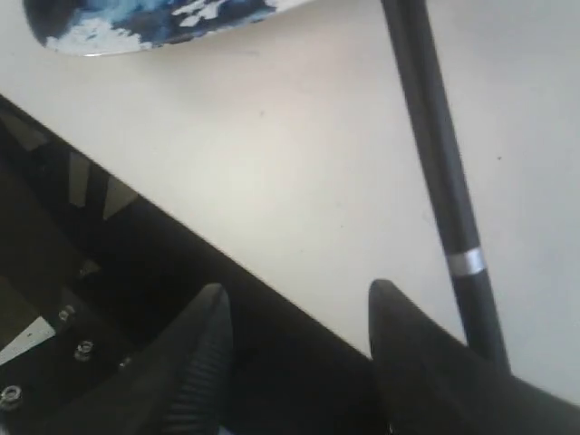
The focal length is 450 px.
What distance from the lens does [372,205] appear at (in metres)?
0.17

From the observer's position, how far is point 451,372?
0.243ft

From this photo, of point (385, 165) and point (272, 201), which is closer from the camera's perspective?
point (385, 165)

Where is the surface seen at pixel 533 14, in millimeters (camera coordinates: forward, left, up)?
(134, -73, 55)

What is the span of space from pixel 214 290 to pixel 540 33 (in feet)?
0.39

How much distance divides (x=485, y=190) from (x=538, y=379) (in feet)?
0.22

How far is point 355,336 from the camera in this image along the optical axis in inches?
7.29

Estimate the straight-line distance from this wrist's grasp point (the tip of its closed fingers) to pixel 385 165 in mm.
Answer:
72

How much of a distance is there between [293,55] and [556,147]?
0.317ft

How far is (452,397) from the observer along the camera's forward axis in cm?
6.7

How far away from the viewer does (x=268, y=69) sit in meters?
0.18

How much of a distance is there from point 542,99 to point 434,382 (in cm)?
10.4

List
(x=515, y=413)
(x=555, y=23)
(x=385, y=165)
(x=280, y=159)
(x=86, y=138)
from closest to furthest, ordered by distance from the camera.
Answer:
(x=515, y=413)
(x=555, y=23)
(x=385, y=165)
(x=280, y=159)
(x=86, y=138)

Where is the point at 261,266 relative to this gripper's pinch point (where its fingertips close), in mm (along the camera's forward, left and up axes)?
(82, 14, 3)

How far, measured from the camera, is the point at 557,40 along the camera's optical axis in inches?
5.20

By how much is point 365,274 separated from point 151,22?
133mm

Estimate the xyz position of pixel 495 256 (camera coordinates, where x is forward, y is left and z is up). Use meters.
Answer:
(0.153, -0.070, -0.020)

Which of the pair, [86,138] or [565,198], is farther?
[86,138]

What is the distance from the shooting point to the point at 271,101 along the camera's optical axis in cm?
18.3

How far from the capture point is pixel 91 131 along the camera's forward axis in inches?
9.54

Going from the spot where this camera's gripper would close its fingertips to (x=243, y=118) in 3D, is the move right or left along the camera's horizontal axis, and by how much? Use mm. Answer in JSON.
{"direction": "left", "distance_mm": 21}

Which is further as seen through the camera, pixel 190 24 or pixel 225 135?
pixel 225 135

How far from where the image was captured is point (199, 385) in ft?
0.26

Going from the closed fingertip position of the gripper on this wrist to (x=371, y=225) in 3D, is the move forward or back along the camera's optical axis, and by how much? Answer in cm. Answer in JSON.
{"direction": "forward", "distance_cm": 5.1}

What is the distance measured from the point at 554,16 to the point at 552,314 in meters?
0.09

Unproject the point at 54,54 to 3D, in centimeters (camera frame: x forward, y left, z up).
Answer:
(24.6, 12.8, 7.8)

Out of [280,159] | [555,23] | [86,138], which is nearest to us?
[555,23]
